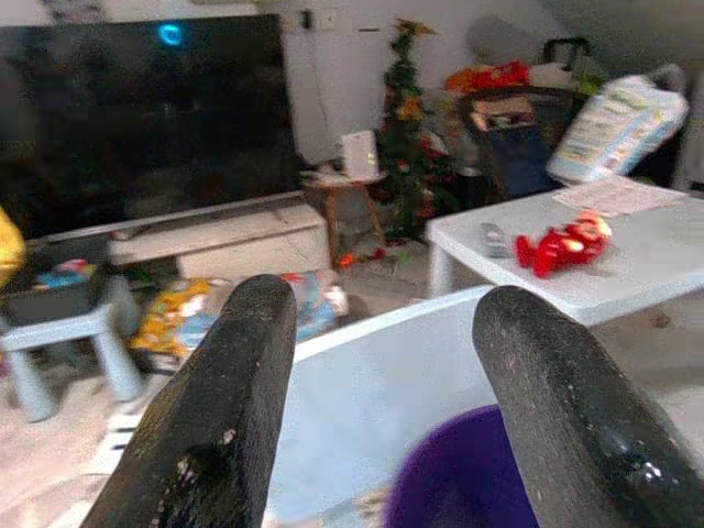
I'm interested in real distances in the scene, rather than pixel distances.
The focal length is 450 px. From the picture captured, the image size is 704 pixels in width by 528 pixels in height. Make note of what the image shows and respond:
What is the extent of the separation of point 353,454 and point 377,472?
0.048 meters

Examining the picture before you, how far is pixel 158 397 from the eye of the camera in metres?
0.064

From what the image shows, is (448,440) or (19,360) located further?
(19,360)

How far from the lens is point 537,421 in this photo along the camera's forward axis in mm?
71

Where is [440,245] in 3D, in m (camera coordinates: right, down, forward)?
(0.216, -0.042, 1.127)

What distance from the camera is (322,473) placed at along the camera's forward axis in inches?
19.72

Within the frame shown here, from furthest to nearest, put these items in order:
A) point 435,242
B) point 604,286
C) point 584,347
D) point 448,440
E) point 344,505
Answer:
point 435,242 → point 604,286 → point 344,505 → point 448,440 → point 584,347

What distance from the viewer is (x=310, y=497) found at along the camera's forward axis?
50.1cm

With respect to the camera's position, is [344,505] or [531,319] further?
[344,505]

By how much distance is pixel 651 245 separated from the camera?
0.986m

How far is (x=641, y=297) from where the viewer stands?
0.843m

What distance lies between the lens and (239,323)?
0.242 ft

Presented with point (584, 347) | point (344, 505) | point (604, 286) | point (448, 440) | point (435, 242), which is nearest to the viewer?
point (584, 347)

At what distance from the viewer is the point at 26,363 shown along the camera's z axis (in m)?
1.183

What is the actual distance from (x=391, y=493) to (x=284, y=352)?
12.70 inches

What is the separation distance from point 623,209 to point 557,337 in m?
1.294

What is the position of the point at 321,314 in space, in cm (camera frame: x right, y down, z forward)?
(-8.0, 12.6, 109.5)

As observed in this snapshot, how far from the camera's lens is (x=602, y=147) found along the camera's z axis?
143.9 cm

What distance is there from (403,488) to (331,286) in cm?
99.2

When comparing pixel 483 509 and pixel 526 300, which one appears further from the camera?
pixel 483 509

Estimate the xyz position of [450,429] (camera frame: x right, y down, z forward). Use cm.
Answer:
(9.0, 15.6, 41.7)

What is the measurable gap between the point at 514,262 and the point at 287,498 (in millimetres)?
679

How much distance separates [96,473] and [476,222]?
1.126m
